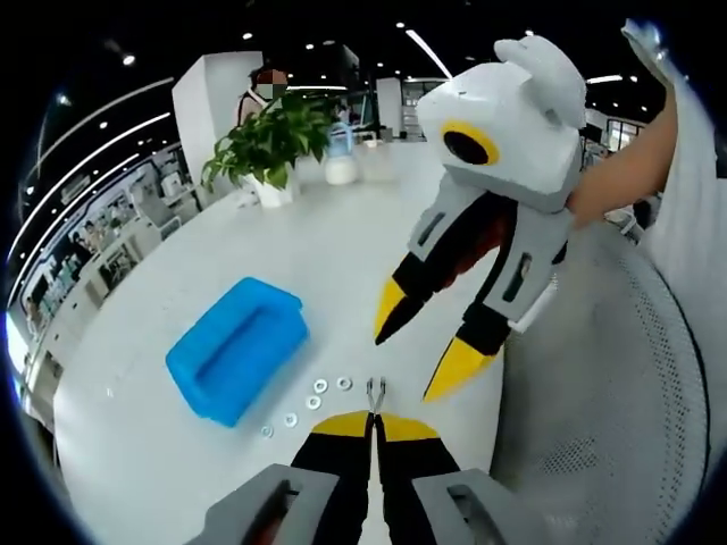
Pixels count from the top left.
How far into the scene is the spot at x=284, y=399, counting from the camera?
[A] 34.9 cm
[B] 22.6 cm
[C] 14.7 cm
B
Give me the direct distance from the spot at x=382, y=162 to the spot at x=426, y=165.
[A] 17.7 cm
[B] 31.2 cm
B
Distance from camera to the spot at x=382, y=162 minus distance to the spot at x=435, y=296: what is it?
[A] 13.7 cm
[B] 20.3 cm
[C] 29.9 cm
C
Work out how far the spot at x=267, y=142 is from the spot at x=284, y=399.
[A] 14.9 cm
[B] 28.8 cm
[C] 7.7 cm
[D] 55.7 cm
D
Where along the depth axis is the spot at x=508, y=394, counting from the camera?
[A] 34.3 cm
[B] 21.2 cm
B
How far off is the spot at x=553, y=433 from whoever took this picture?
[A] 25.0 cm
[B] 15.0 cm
B
